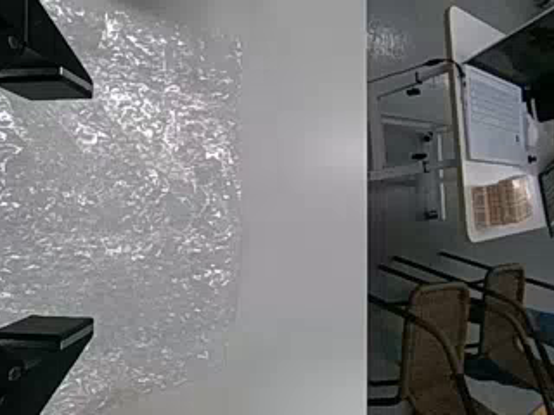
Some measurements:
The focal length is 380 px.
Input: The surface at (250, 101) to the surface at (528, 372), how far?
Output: 1789 millimeters
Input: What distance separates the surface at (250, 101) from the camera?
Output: 399 millimeters
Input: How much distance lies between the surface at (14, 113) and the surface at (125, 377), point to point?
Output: 209 millimeters
